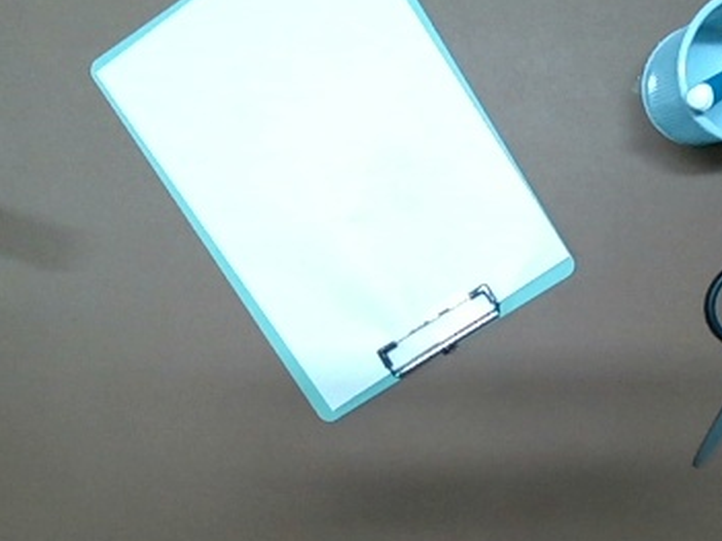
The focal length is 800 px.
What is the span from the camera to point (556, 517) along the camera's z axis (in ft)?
1.919

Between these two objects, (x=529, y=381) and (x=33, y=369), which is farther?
(x=33, y=369)

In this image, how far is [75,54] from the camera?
60.3cm

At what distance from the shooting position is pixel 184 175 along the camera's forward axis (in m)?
0.599

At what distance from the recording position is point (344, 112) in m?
0.582

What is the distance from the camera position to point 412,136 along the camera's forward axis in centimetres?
57.7

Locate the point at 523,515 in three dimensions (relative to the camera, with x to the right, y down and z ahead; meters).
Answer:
(0.125, 0.188, 0.588)

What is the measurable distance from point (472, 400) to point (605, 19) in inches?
11.23

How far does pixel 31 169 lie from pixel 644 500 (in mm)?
519

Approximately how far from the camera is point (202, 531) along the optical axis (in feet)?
2.027

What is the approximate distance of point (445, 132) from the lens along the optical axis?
0.574 m

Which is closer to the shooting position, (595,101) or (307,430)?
(595,101)

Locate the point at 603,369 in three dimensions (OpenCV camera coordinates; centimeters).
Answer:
(18.0, 7.3, 57.4)

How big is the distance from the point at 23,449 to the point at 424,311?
331mm

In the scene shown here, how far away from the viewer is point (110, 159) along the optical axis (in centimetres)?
60.5

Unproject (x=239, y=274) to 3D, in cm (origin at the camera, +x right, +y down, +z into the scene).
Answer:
(-8.8, 0.4, 59.9)

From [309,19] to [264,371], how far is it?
25.4cm

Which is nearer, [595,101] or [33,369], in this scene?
[595,101]

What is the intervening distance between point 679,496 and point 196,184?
429mm

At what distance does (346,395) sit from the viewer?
59.5cm

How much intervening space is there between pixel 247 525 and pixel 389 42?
1.232ft
